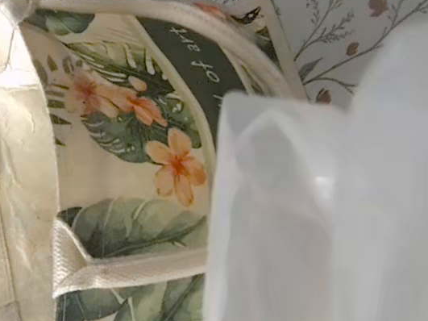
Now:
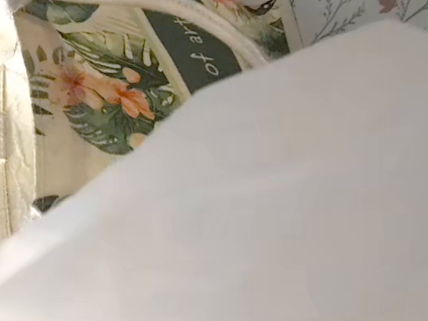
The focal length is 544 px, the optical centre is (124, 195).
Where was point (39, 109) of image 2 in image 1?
[57, 119]
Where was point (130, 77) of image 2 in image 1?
[138, 86]
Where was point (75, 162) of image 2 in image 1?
[96, 171]
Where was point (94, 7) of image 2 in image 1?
[91, 17]
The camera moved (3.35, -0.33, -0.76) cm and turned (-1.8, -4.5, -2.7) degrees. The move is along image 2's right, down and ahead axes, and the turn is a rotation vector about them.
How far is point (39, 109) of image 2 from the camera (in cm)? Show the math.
Same point in image 1: (57, 119)
Lens distortion: small, but non-square pixels can throw off triangulation
Estimated depth ≈ 27.9 cm
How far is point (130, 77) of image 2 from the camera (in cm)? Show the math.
Same point in image 1: (138, 86)
Lens distortion: small, but non-square pixels can throw off triangulation
Estimated depth ≈ 32.6 cm
